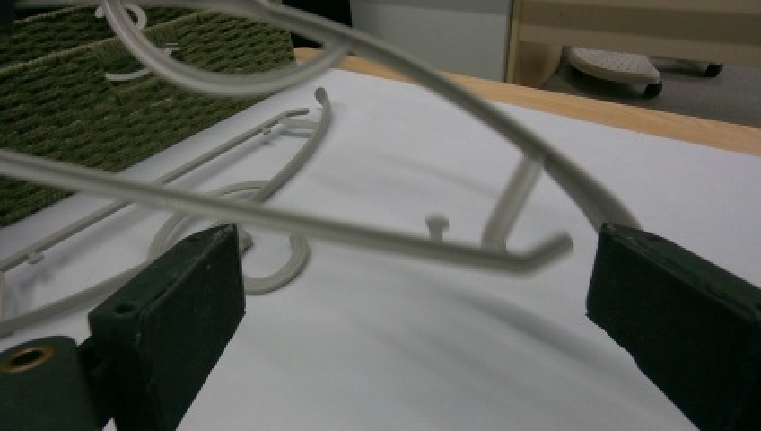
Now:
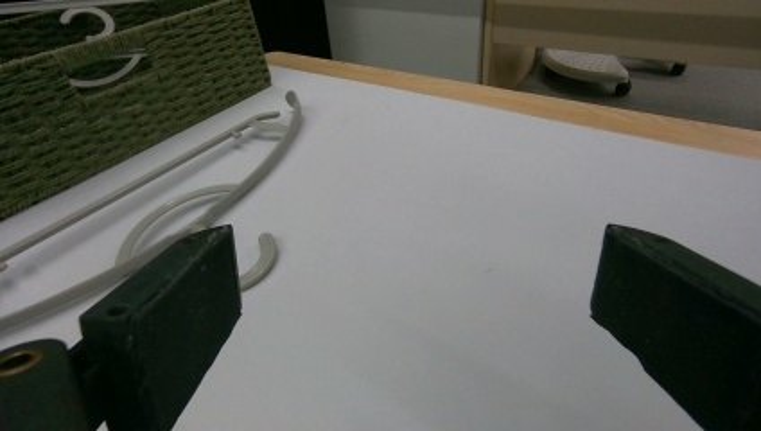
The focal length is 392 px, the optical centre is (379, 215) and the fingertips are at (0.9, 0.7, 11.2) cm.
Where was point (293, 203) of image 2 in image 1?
[323, 202]
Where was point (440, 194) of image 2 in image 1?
[473, 196]
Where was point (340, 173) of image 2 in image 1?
[370, 172]
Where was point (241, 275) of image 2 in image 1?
[270, 275]
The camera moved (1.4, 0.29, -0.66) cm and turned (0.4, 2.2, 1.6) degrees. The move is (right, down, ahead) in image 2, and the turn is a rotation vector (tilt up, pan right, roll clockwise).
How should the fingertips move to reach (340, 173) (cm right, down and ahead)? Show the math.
In image 1: (370, 172)
Lens distortion: small
Without the rotation = (370, 172) rotated by (-0.4, -2.2, -1.6) degrees = (354, 175)
Disparity in x = 354 - 340 = 14 px
Pixels from centre = 354 - 379 = -25 px
Depth = (focal length * move right - pixels from centre * move ahead) / disparity = (392 * 1.4 - (-25) * (-0.66)) / 14 = (548.8 - 16.5) / 14 = 532.3 / 14 = 38.0 cm
Right of the camera = (x - centre x) * depth / focal length = (340 - 379) * 38.0 / 392 = -3.8 cm
Down from the camera = (y - centre y) * depth / focal length = (173 - 215) * 38.0 / 392 = -4.1 cm
Offset = (right, down, depth) - fingertips = (-3.8, -4.1, 38.0) - (0.9, 0.7, 11.2) = (-4.7, -4.8, 26.8) cm
Between the fingers? no
